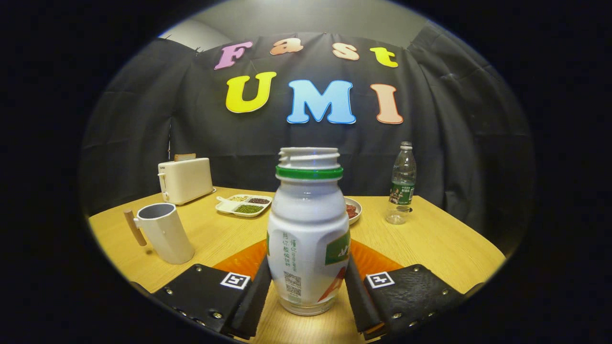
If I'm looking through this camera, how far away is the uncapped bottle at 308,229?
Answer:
Around 7.7cm.
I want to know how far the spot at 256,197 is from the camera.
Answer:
Around 51.4cm.
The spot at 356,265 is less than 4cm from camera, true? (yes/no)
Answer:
No.
